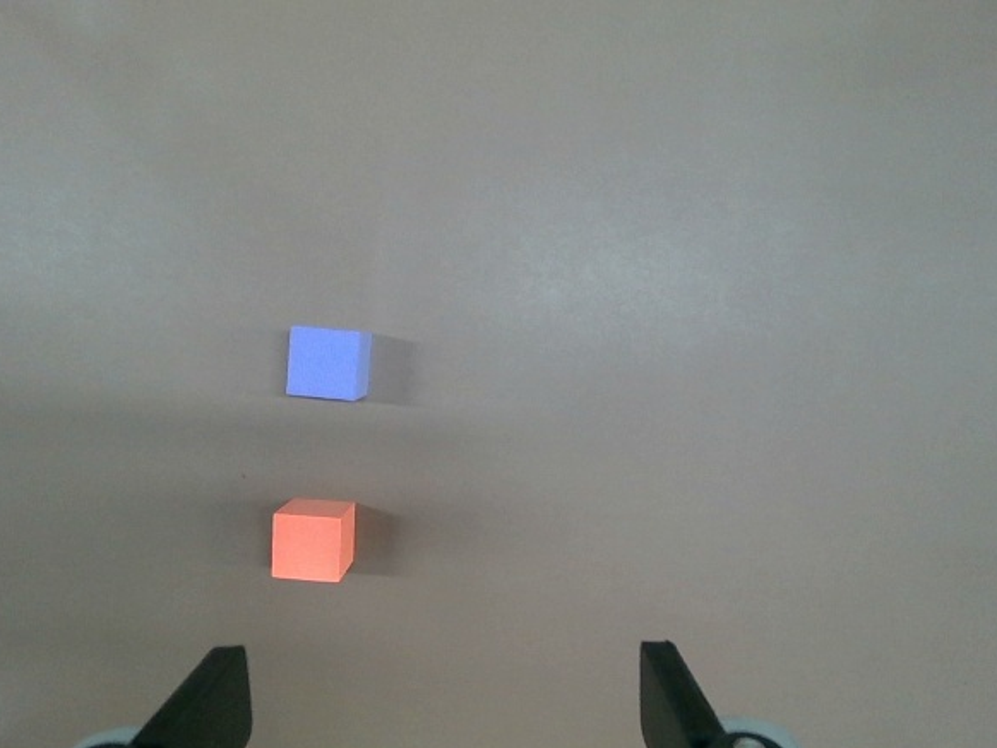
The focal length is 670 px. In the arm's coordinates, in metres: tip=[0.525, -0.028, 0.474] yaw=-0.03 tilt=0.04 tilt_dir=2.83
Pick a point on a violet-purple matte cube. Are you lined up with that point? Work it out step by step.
Violet-purple matte cube: pixel (326, 363)
Going straight down, the gripper lands at: (493, 423)
Gap right in the picture: about -0.141 m
Gap up in the picture: about 0.062 m
Picture right, in the arm's axes = (cos(yaw), sin(yaw)) = (cos(-0.03), sin(-0.03)) = (1.000, -0.030)
Picture up, in the arm's axes = (-sin(yaw), cos(yaw)) = (0.030, 1.000)
Move = gap right * picture right + gap up * picture up = -0.141 * (1.000, -0.030) + 0.062 * (0.030, 1.000) = (-0.139, 0.066) m
New position = tip + move = (0.525, -0.028) + (-0.139, 0.066) = (0.386, 0.038) m
Length of the move = sqrt((-0.139)^2 + 0.066^2) = 0.154 m
Lined up (within 0.02 m)? 0.154 >= 0.02, so no
